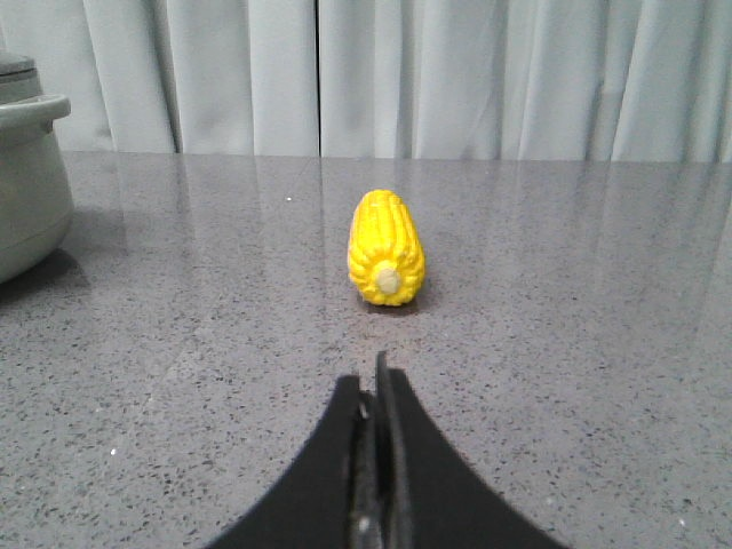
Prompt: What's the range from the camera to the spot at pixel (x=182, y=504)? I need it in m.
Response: It's 0.216 m away.

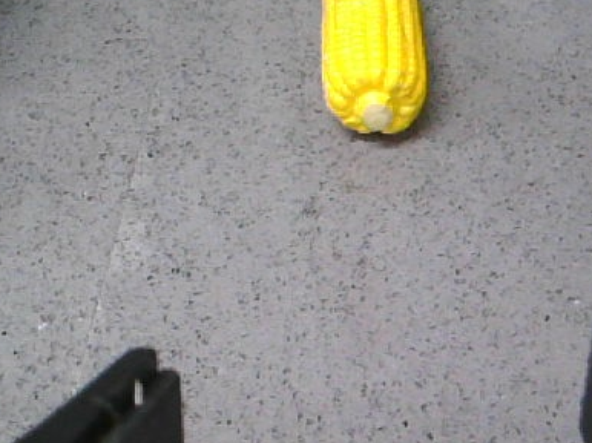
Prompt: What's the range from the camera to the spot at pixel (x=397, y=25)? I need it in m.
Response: It's 0.343 m away.

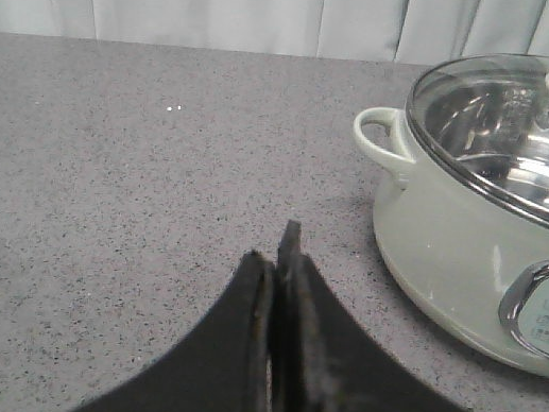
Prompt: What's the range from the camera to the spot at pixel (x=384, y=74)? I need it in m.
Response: It's 0.719 m away.

